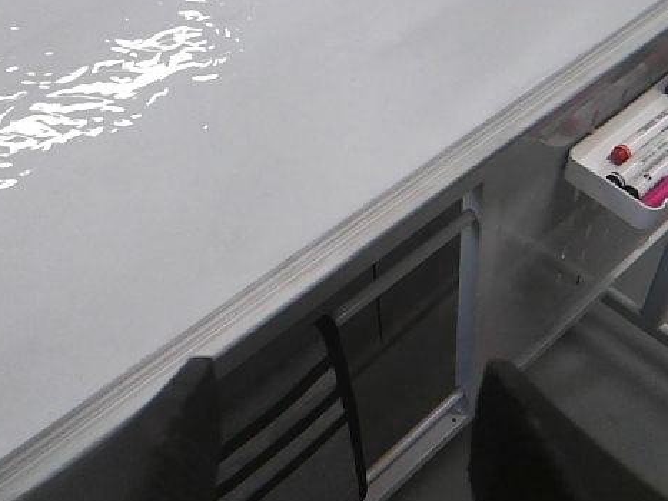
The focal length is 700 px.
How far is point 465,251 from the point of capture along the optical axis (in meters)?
0.539

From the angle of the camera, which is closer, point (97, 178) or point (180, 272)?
point (97, 178)

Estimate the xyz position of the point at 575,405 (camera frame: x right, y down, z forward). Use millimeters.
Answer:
(398, 254, 1176)

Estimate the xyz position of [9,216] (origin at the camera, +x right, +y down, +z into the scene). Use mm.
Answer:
(-127, -13, 281)

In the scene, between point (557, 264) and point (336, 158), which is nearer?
point (336, 158)

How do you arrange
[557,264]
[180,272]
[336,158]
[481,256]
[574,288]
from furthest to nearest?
1. [574,288]
2. [557,264]
3. [481,256]
4. [336,158]
5. [180,272]

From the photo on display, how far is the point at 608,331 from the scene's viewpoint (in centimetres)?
125.5

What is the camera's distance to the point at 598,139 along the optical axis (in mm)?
572

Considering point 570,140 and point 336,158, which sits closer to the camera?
point 336,158

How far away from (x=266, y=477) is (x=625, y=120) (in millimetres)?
405

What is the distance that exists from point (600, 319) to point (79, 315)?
3.735 feet

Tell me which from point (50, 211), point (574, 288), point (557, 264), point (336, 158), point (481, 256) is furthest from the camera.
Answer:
point (574, 288)

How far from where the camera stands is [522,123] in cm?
39.9

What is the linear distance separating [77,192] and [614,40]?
12.99 inches

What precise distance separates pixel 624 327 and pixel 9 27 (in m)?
1.193

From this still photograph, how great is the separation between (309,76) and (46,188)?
0.130 m

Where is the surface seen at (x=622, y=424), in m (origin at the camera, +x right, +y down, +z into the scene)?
(0.463, 0.277, 1.148)

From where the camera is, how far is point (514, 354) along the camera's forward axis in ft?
2.475

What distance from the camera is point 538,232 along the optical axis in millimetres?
610

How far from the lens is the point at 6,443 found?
29.2 centimetres

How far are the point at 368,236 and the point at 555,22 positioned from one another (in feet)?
0.581

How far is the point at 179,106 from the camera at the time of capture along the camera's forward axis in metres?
0.309

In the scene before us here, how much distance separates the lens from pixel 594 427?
1.150 meters
